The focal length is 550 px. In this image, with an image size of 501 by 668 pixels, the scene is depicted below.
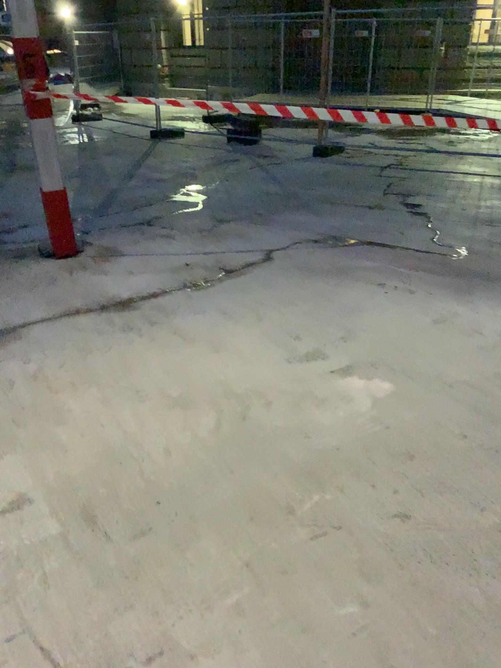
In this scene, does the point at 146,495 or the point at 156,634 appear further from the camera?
the point at 146,495

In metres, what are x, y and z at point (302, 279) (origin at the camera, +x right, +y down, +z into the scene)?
(0.38, -0.34, 3.99)

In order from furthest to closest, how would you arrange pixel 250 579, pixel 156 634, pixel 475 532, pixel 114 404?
pixel 114 404, pixel 475 532, pixel 250 579, pixel 156 634

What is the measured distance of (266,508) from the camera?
1.95 m

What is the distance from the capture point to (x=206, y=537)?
1.83m

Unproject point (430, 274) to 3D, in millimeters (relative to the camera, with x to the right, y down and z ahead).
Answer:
(1336, -389, 4086)

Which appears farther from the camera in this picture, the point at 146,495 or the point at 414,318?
the point at 414,318

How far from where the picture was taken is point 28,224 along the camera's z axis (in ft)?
15.8

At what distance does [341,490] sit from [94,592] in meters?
0.91

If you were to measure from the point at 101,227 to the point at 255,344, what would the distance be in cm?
249

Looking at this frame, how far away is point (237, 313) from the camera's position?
346 centimetres

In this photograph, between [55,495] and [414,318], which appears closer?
[55,495]

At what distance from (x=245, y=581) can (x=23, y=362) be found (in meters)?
1.76

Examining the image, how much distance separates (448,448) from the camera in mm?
2242

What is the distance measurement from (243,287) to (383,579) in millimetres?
2457

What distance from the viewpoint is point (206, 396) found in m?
2.62

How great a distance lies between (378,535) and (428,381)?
3.51 feet

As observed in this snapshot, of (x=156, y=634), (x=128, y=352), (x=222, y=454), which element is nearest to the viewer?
(x=156, y=634)

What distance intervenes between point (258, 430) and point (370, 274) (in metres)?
2.07

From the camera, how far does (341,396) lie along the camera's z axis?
261 cm

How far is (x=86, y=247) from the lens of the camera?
4.55 m

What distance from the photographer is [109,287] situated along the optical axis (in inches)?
150

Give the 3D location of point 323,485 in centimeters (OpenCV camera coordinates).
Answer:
(28, 59, 206)
